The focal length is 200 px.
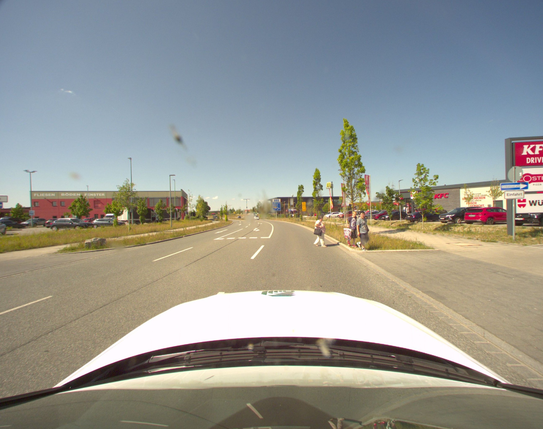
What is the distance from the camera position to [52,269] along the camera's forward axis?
6.84 m

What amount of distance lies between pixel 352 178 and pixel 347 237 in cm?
532

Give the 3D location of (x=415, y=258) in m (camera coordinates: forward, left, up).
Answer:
(6.37, -4.41, -1.41)

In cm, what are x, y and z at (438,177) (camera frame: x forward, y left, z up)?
(1704, -1366, 299)

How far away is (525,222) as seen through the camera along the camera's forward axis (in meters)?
15.3

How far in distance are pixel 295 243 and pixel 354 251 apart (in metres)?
3.46

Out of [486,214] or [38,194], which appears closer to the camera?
[486,214]

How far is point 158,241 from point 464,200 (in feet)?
179

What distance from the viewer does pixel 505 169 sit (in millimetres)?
9376

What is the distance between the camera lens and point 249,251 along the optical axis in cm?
845

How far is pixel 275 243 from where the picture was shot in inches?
413

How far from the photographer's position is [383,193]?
24171mm

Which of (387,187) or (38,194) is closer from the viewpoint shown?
(387,187)

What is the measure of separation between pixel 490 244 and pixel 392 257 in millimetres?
4349

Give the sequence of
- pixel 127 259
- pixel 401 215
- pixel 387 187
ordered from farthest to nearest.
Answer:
pixel 401 215 > pixel 387 187 > pixel 127 259

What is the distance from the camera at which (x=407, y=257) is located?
21.7 ft

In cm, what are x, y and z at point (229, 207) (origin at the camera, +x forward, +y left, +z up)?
(5251, 1195, 148)

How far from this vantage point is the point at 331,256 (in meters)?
7.20

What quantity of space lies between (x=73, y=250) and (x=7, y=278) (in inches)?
206

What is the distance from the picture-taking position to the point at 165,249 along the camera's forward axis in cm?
1014

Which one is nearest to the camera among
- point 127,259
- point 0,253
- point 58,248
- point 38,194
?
point 127,259

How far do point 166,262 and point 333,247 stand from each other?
673 cm

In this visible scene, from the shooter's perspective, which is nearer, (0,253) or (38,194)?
(0,253)
